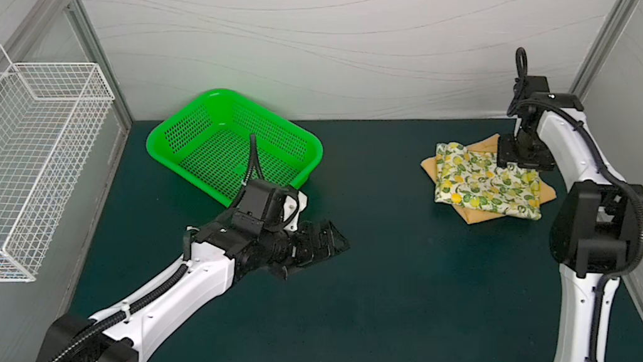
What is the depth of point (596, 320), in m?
0.64
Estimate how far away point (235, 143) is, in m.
1.18
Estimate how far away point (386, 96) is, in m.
1.22
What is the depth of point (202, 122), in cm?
118.8
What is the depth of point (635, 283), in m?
1.00
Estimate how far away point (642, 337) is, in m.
0.89
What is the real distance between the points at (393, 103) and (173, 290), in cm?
89.4
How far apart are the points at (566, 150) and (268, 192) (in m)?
0.45
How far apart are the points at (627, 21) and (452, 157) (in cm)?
48.5
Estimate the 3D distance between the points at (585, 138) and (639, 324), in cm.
46.1
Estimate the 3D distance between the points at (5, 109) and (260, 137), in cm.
55.1
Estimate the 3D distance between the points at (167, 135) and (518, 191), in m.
0.84
